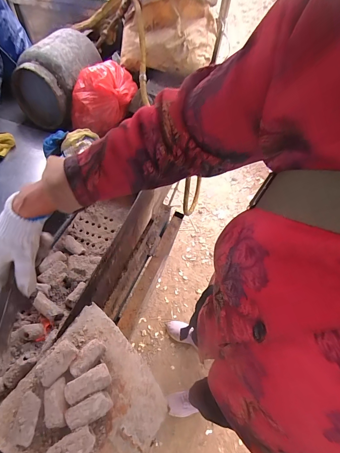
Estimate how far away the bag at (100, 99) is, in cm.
88.9
